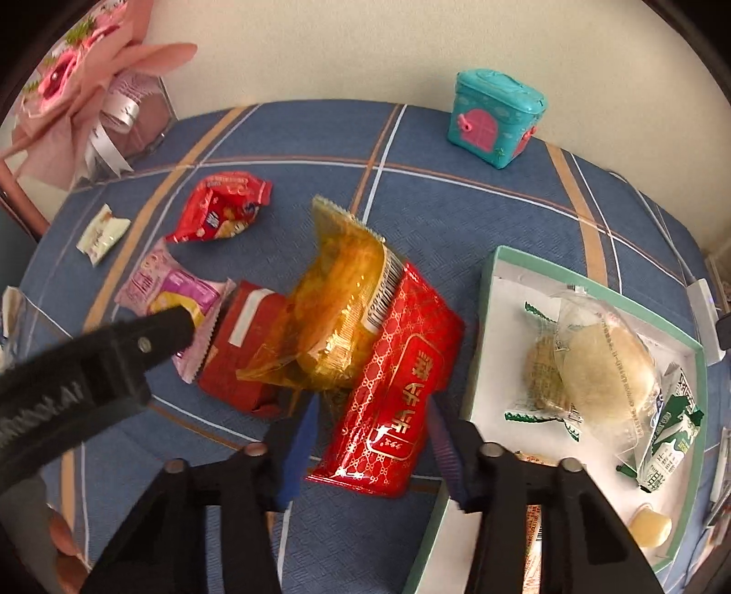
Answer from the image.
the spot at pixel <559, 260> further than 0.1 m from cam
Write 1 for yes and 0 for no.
1
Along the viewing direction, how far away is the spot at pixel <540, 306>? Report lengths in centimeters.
roughly 16.9 cm
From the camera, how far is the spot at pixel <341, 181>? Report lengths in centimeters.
roughly 20.9 cm
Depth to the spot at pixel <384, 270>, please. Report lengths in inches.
roughly 5.2 in
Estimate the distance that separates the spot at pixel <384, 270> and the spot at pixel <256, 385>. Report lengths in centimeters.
roughly 8.5 cm
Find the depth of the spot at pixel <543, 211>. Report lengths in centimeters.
roughly 20.3 cm
